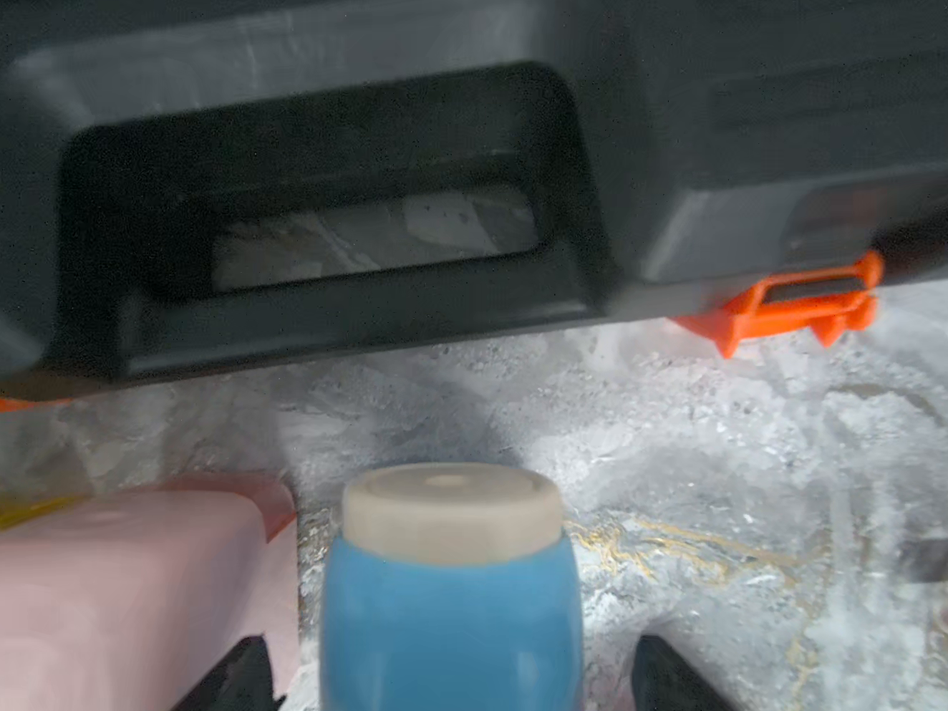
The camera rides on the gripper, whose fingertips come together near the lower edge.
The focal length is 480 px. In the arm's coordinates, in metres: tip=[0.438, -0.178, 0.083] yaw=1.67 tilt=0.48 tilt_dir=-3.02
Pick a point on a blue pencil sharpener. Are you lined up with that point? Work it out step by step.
Blue pencil sharpener: pixel (450, 709)
Going straight down, the gripper lands at: (454, 666)
Offset right in the picture ≈ -0.001 m
Offset up in the picture ≈ -0.001 m
Picture right, in the arm's axes = (cos(yaw), sin(yaw)) = (cos(1.67), sin(1.67)) = (-0.099, 0.995)
Picture up, in the arm's axes = (-sin(yaw), cos(yaw)) = (-0.995, -0.099)
Move = offset right × picture right + offset up × picture up = -0.001 × (-0.099, 0.995) + (-0.001) × (-0.995, -0.099) = (0.001, -0.001) m
New position = tip + move = (0.438, -0.178) + (0.001, -0.001) = (0.439, -0.179) m
Length of the move = √(0.001² + (-0.001)²) = 0.001 m
Lined up (within 0.02 m)? 0.001 < 0.02, so yes
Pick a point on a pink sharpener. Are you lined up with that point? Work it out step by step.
Pink sharpener: pixel (89, 626)
Going straight down, the gripper lands at: (454, 666)
Offset right in the picture ≈ -0.069 m
Offset up in the picture ≈ 0.009 m
Picture right, in the arm's axes = (cos(yaw), sin(yaw)) = (cos(1.67), sin(1.67)) = (-0.099, 0.995)
Picture up, in the arm's axes = (-sin(yaw), cos(yaw)) = (-0.995, -0.099)
Move = offset right × picture right + offset up × picture up = -0.069 × (-0.099, 0.995) + 0.009 × (-0.995, -0.099) = (-0.002, -0.070) m
New position = tip + move = (0.438, -0.178) + (-0.002, -0.070) = (0.436, -0.248) m
Length of the move = √((-0.002)² + (-0.070)²) = 0.070 m
Lined up (within 0.02 m)? 0.070 ≥ 0.02, so no
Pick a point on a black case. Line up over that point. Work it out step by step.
Black case: pixel (296, 136)
Going straight down, the gripper lands at: (454, 666)
Offset right in the picture ≈ -0.036 m
Offset up in the picture ≈ 0.105 m
Picture right, in the arm's axes = (cos(yaw), sin(yaw)) = (cos(1.67), sin(1.67)) = (-0.099, 0.995)
Picture up, in the arm's axes = (-sin(yaw), cos(yaw)) = (-0.995, -0.099)
Move = offset right × picture right + offset up × picture up = -0.036 × (-0.099, 0.995) + 0.105 × (-0.995, -0.099) = (-0.101, -0.046) m
New position = tip + move = (0.438, -0.178) + (-0.101, -0.046) = (0.337, -0.224) m
Length of the move = √((-0.101)² + (-0.046)²) = 0.111 m
Lined up before moving (within 0.02 m)? 0.111 ≥ 0.02, so no
